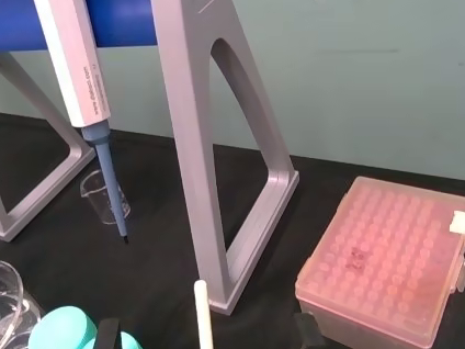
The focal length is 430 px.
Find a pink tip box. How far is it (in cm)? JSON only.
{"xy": [383, 270], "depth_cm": 27.9}
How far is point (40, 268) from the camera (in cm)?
45.3
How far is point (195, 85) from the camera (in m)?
0.260
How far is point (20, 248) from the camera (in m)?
0.486
